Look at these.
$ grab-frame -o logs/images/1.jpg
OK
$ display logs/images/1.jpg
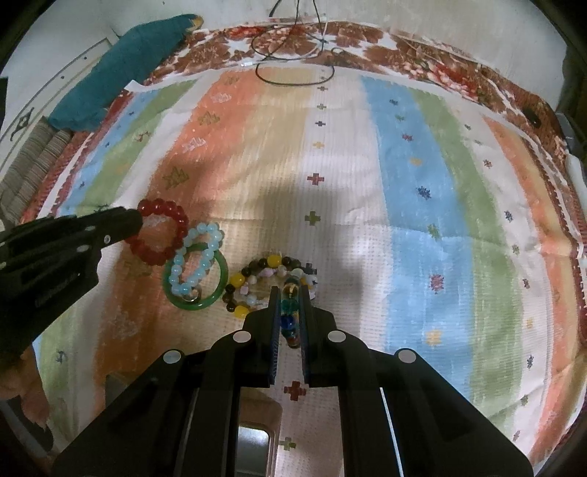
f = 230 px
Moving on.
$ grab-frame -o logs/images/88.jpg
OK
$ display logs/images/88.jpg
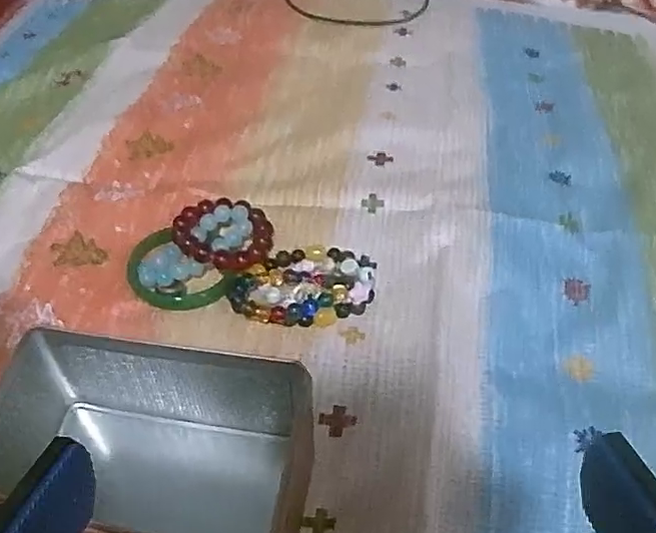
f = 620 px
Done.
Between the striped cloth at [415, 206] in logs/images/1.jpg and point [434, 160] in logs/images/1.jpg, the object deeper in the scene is point [434, 160] in logs/images/1.jpg.
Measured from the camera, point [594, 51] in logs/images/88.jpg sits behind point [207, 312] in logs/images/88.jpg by 25.6 centimeters.
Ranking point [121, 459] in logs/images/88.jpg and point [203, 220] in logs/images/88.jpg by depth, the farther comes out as point [203, 220] in logs/images/88.jpg.
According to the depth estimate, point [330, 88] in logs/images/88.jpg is 54.8 centimeters from the camera.
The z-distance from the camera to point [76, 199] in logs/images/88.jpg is 43.7 centimeters.
